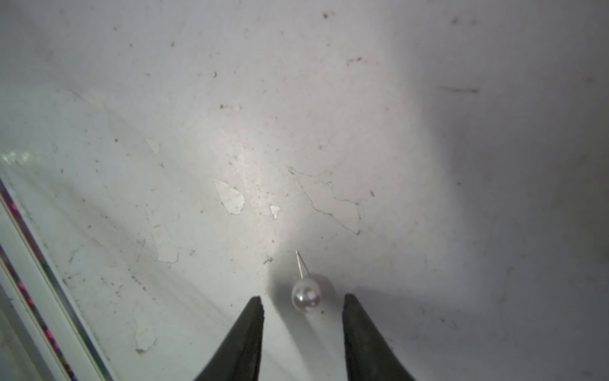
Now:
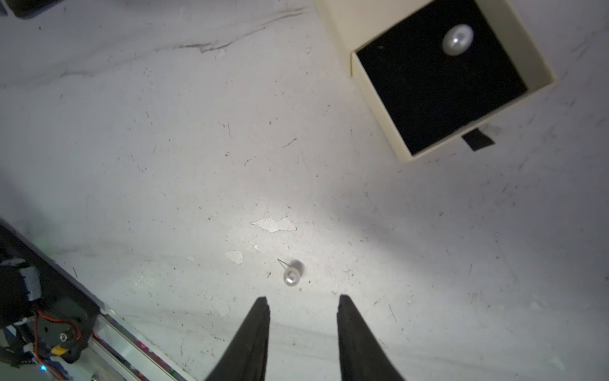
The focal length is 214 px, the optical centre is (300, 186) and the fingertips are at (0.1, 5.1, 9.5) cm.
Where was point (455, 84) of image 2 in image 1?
out of view
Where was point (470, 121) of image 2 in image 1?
out of view
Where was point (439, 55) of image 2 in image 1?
out of view
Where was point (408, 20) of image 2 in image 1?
out of view
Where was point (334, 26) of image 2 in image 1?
out of view
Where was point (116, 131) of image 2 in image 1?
out of view
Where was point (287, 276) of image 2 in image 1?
[302, 291]
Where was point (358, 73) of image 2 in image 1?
out of view
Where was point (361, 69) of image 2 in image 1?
out of view
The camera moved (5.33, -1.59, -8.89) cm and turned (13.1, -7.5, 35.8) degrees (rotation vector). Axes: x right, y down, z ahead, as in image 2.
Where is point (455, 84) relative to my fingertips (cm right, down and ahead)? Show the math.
In image 1: out of view, so can't triangulate
Estimated depth ≈ 12.6 cm
Right of the camera ≈ 9.1 cm
Down from the camera ≈ -5.6 cm
From the fingertips = (right, down, depth) − fingertips = (9.1, -5.6, 12.6) − (0.1, 5.1, 9.5) = (9.0, -10.7, 3.1) cm
Is that point where the fingertips would close? no
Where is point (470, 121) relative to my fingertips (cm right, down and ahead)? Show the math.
In image 1: out of view, so can't triangulate
Estimated depth ≈ 12.6 cm
Right of the camera ≈ 10.1 cm
Down from the camera ≈ -3.6 cm
From the fingertips = (right, down, depth) − fingertips = (10.1, -3.6, 12.6) − (0.1, 5.1, 9.5) = (10.0, -8.7, 3.1) cm
Is that point where the fingertips would close? no
